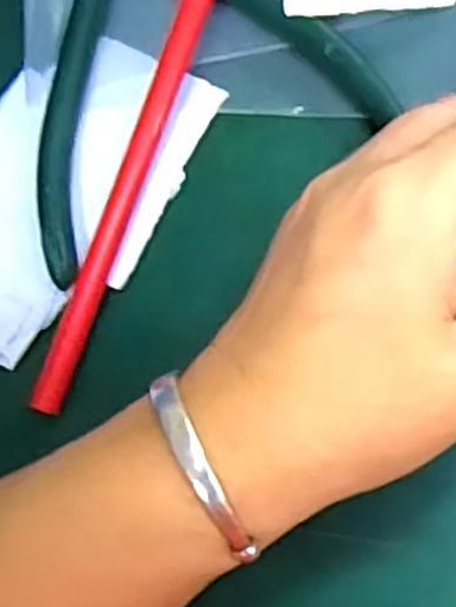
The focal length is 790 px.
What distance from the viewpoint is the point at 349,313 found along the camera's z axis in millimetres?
172

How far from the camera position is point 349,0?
25.5 centimetres

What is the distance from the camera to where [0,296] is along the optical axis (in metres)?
0.260

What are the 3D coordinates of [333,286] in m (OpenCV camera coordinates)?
(0.023, -0.004, 0.175)

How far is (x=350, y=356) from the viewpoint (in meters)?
0.171

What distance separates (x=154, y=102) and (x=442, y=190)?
111 mm

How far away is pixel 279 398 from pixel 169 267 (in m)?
0.093

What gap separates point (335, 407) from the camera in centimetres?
17.2

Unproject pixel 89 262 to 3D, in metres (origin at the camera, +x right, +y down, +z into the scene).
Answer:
(-0.042, -0.012, 0.251)

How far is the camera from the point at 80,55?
26.8 centimetres

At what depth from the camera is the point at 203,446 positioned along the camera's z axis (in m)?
0.178

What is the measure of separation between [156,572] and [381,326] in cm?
7.7

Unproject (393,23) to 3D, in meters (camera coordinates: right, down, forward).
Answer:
(0.053, -0.088, 0.254)

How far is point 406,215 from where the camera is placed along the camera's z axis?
17.2cm

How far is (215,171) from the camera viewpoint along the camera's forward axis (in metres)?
0.261

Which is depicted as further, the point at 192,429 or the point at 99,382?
the point at 99,382

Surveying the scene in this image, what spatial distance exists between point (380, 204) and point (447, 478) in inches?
3.62

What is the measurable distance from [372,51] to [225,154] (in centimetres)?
5.6

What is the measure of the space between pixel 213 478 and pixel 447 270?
0.071 meters
